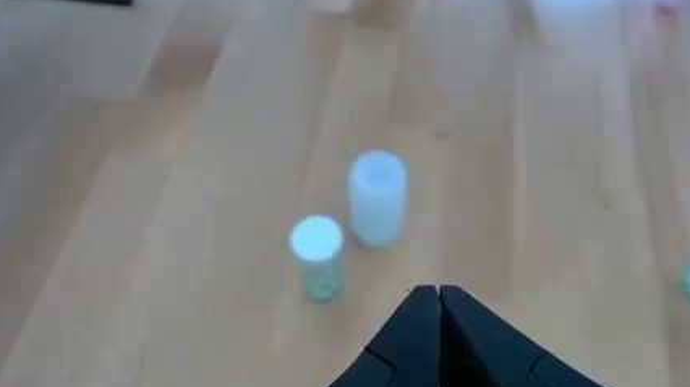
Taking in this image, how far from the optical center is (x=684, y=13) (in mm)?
466

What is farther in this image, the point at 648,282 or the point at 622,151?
the point at 622,151

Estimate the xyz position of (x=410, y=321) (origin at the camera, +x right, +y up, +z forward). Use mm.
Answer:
(11, -21, 85)

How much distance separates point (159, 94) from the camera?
41.3 centimetres

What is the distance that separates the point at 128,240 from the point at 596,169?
32.5 cm

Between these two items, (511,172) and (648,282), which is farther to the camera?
(511,172)

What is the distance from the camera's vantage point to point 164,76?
0.423 meters

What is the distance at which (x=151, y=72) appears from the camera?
0.426m

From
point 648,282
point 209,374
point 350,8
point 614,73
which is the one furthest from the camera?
point 350,8

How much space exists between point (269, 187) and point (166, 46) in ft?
0.542

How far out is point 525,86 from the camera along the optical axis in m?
0.415

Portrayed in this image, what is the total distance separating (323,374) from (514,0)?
1.213 feet

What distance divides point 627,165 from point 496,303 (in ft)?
0.509

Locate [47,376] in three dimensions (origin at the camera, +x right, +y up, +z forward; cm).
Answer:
(-16.5, -10.2, 29.8)

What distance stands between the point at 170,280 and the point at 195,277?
0.015 metres

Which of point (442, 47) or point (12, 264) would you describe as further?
point (442, 47)

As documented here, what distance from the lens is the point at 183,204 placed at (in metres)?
0.358

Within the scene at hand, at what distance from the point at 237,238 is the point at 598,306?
0.233m

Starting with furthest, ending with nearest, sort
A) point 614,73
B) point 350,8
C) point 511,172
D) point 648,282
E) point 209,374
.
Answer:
point 350,8
point 614,73
point 511,172
point 648,282
point 209,374

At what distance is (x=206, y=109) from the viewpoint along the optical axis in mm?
404

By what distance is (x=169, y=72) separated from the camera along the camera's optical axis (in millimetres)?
425

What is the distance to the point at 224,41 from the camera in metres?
0.445

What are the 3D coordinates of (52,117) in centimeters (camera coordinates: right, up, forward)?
(-21.1, 5.5, 40.2)
